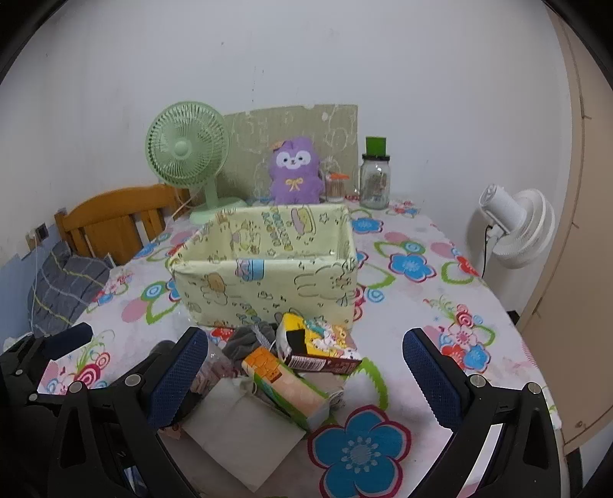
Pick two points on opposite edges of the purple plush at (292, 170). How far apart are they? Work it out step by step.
Physical size ≈ 12.8 cm
Edges: (269, 172), (318, 169)
Size in pixels = √((318 - 269)² + (172 - 169)²) = 49 px
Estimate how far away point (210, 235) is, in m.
0.304
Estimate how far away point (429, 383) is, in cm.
7.7
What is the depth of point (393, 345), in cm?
23.2
